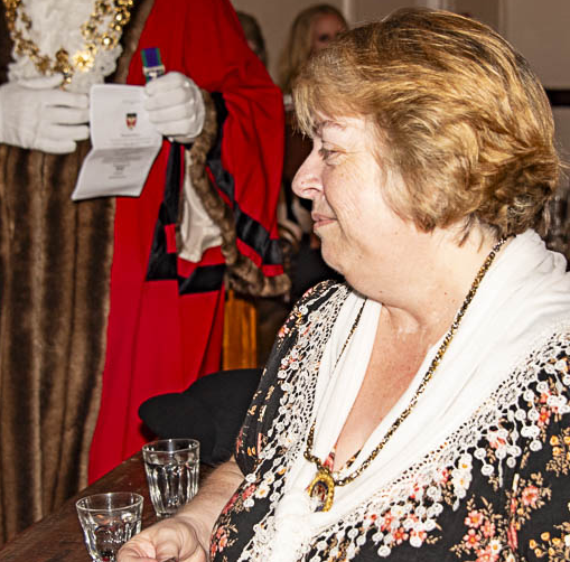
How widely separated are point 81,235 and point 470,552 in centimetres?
168

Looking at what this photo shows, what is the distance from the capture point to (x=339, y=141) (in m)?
1.44

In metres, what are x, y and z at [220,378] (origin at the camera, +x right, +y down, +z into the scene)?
(-0.11, 0.16, 2.03)

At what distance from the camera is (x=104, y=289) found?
2773 mm

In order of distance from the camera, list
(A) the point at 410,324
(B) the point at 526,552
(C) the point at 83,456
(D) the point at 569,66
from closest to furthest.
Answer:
(B) the point at 526,552
(A) the point at 410,324
(C) the point at 83,456
(D) the point at 569,66

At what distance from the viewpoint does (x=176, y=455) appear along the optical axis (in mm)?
1748

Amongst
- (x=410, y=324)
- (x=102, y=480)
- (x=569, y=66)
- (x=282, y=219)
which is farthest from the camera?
(x=569, y=66)

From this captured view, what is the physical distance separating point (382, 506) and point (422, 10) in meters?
0.56

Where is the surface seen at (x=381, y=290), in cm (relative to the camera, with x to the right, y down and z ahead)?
(11, 1, 148)

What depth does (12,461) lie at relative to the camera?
110 inches

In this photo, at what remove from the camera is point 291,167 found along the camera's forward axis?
4.28 m

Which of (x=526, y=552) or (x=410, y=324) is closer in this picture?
(x=526, y=552)

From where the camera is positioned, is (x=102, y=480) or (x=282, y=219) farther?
(x=282, y=219)

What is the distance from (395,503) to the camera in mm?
1338

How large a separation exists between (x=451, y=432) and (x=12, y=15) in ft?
6.08

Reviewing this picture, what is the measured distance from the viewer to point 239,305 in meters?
3.28

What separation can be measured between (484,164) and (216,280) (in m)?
1.53

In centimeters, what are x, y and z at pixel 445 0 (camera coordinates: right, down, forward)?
(101, -177, 789)

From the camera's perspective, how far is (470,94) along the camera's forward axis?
1358 millimetres

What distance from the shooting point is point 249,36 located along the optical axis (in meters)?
4.47

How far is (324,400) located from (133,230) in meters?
1.33

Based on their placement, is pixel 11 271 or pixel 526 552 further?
pixel 11 271

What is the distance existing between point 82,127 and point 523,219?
1.48 m
